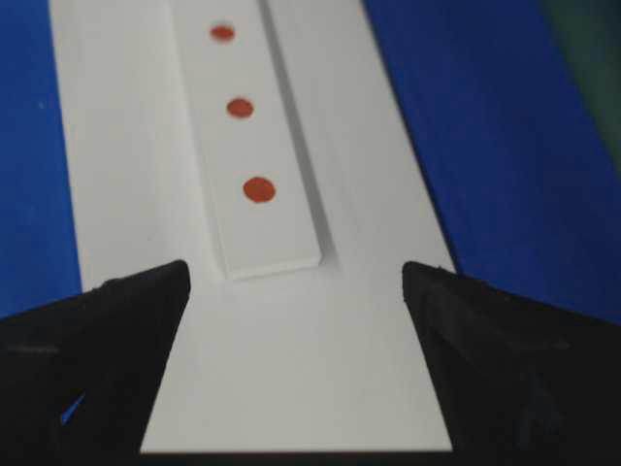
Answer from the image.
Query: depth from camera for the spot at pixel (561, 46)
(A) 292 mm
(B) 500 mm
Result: (B) 500 mm
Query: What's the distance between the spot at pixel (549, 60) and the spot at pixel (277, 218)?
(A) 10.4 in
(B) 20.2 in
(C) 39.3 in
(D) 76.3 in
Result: (A) 10.4 in
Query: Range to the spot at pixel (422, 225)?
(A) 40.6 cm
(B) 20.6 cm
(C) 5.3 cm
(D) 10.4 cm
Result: (A) 40.6 cm
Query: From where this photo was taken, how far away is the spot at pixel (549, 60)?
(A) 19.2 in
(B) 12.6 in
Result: (A) 19.2 in
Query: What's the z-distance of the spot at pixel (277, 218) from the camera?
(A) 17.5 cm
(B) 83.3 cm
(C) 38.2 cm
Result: (C) 38.2 cm
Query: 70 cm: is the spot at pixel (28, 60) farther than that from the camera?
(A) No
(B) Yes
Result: (A) No
